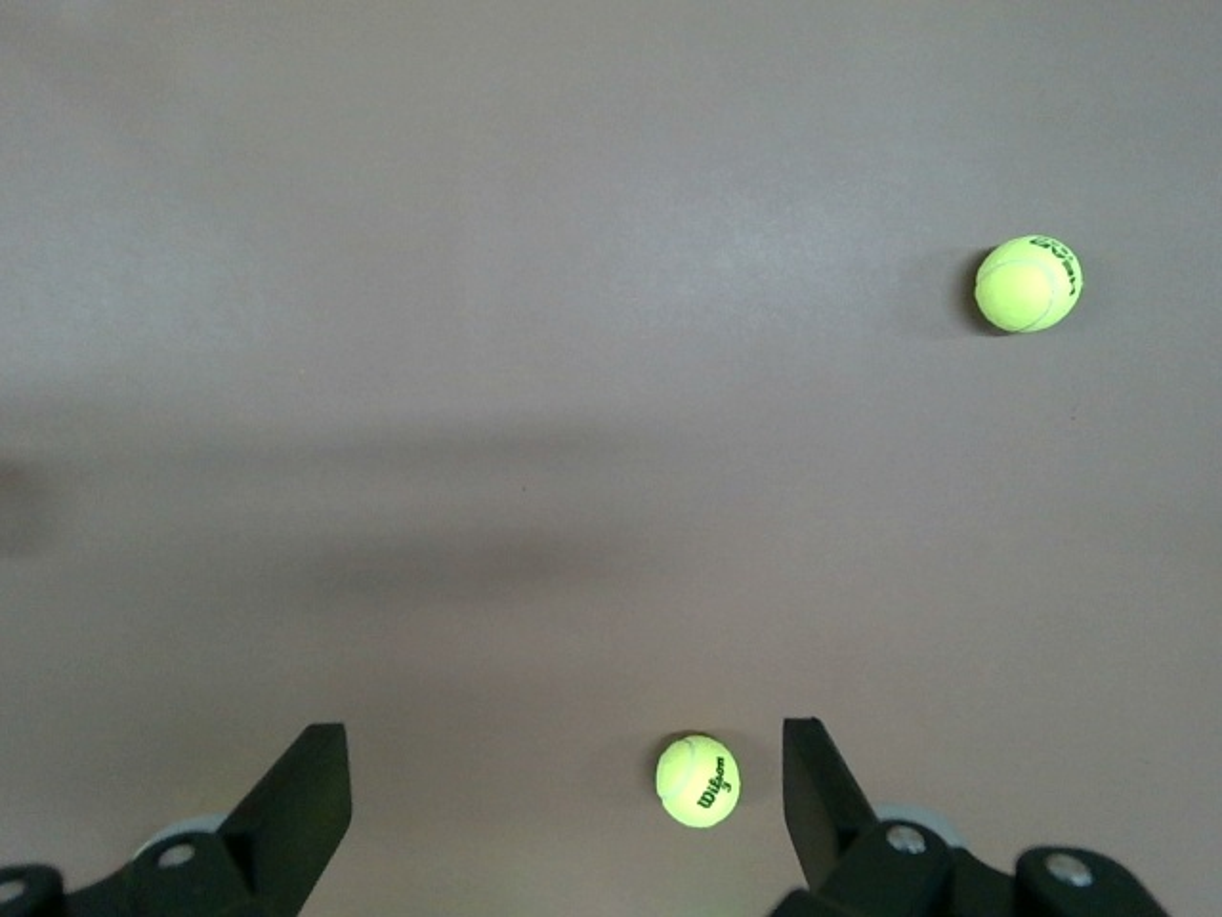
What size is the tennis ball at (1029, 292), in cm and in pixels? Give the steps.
Real span ≈ 6.3 cm
Edge pixels: (1029, 237), (1029, 331)
Span in pixels = 331 - 237 = 94 px
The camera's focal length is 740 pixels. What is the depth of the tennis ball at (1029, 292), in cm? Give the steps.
Depth = focal length * real span / span in pixels = 740 * 6.3 / 94 = 49.6 cm
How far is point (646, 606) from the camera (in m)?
0.606
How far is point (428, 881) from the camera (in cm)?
66.9
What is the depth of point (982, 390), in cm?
55.8
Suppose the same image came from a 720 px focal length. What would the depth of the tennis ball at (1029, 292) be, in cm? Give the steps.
Depth = focal length * real span / span in pixels = 720 * 6.3 / 94 = 48.3 cm
